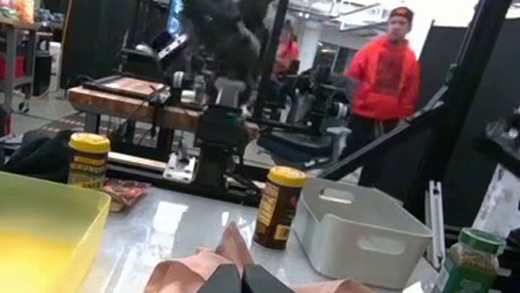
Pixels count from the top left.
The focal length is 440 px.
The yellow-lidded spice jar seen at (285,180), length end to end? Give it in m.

about 0.112 meters

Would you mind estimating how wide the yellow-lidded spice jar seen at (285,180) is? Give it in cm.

about 4.8 centimeters

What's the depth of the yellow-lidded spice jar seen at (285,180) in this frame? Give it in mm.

about 587 millimeters

